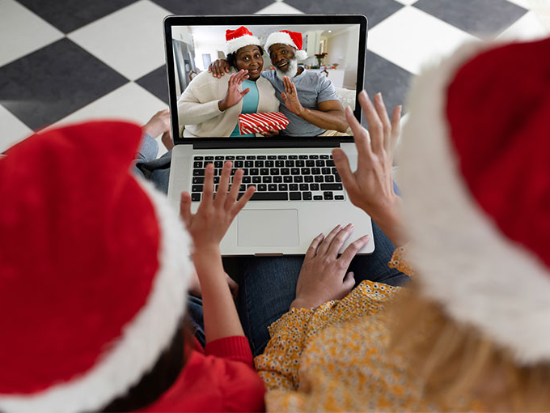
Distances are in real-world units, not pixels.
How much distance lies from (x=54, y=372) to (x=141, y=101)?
1.30 metres

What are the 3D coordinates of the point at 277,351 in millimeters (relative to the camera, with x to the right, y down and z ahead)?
(4, 226, 686)

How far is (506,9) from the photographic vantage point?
1.83 meters

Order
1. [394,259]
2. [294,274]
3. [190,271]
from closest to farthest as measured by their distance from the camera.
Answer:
[190,271] < [394,259] < [294,274]

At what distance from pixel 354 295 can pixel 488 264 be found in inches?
17.6

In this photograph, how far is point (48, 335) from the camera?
0.34 meters

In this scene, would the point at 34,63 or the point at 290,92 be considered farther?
the point at 34,63

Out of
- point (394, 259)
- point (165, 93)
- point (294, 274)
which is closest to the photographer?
point (394, 259)

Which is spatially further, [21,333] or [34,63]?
[34,63]

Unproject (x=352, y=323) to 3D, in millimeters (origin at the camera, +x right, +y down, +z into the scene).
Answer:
(106, 161, 610)

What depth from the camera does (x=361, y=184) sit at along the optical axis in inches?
28.5

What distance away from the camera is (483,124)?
1.02 feet

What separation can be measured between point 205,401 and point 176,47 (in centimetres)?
64

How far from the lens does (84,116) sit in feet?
4.91

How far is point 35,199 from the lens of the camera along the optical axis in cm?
33

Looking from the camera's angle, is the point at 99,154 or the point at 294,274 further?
the point at 294,274

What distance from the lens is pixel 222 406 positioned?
56 centimetres

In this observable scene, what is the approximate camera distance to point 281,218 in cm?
90

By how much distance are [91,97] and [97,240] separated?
1.36 meters

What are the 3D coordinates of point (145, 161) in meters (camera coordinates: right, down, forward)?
(-0.31, -0.11, 1.06)

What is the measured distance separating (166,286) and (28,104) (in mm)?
1403

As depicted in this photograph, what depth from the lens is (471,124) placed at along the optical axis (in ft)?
1.05

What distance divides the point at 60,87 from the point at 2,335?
1430mm
